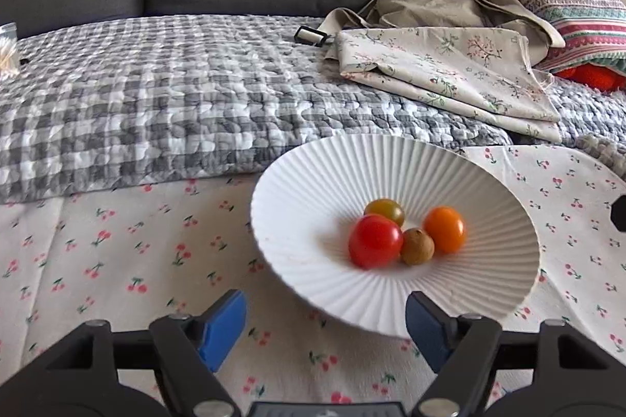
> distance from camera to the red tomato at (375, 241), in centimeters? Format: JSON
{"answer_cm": 26.1}
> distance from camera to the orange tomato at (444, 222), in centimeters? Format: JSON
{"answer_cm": 27.8}
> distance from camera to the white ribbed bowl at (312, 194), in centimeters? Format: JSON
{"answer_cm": 30.4}
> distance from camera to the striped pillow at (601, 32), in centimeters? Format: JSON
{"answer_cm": 50.3}
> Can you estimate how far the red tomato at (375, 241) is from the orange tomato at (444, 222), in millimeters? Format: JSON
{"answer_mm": 58}
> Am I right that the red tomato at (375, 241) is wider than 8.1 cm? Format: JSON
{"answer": false}
